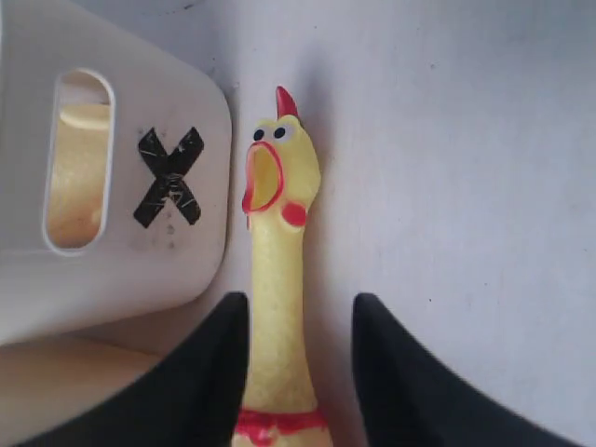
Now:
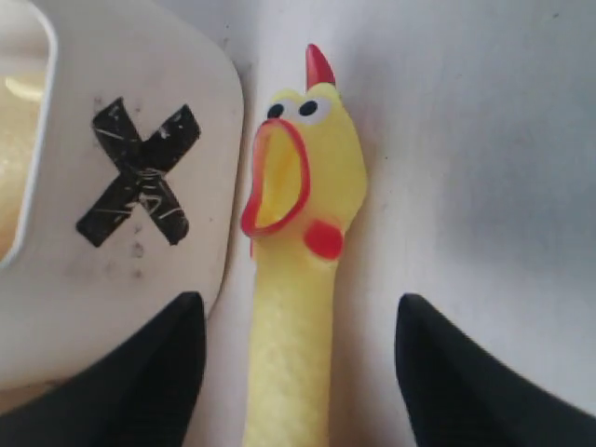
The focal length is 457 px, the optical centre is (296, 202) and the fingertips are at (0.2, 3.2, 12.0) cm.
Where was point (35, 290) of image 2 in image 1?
[113, 257]
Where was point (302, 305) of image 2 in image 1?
[282, 255]
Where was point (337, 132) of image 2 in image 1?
[300, 147]
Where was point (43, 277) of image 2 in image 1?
[117, 249]
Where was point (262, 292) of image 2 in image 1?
[256, 249]
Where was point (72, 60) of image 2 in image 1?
[123, 107]
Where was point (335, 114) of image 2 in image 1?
[298, 135]
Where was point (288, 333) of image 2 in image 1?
[275, 272]
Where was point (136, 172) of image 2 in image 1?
[166, 177]
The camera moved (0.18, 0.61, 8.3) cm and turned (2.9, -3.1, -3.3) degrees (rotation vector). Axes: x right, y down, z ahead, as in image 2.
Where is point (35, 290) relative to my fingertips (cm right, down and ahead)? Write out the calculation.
In image 1: (113, 257)
Lens distortion: small
Corrected for the turn = (113, 257) rotated by (-2.9, 3.1, 3.3) degrees = (137, 269)
Shift in x = 137 − 35 = 102 px
Pixels from centre = 137 − 296 = -159 px
Depth = (focal length × move right − pixels from centre × move ahead) ÷ shift = (457 × 0.18 − (-159) × 8.3) ÷ 102 = (82.26 − (-1319.7)) ÷ 102 = 1401.96 ÷ 102 = 13.7 cm
Right of the camera = (x − centre x) × depth ÷ focal length = (35 − 296) × 13.7 ÷ 457 = -7.8 cm
Down from the camera = (y − centre y) × depth ÷ focal length = (290 − 202) × 13.7 ÷ 457 = 2.6 cm
Offset = (right, down, depth) − fingertips = (-7.8, 2.6, 13.7) − (0.2, 3.2, 12.0) = (-8.0, -0.6, 1.7) cm
Between the fingers? no
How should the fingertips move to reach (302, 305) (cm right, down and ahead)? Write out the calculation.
In image 1: (282, 255)
Lens distortion: small
Corrected for the turn = (282, 255) rotated by (-2.9, 3.1, 3.3) degrees = (303, 278)
Shift in y = 278 − 305 = -27 px
Pixels from centre = 278 − 202 = 76 px
Depth = (focal length × move down − pixels from centre × move ahead) ÷ shift = (457 × 0.61 − 76 × 8.3) ÷ (-27) = (278.77 − 630.8) ÷ (-27) = -352.03 ÷ (-27) = 13.0 cm
Right of the camera = (x − centre x) × depth ÷ focal length = (302 − 296) × 13.0 ÷ 457 = 0.2 cm
Down from the camera = (y − centre y) × depth ÷ focal length = (305 − 202) × 13.0 ÷ 457 = 2.9 cm
Offset = (right, down, depth) − fingertips = (0.2, 2.9, 13.0) − (0.2, 3.2, 12.0) = (0.0, -0.3, 1.0) cm
Between the fingers? maybe
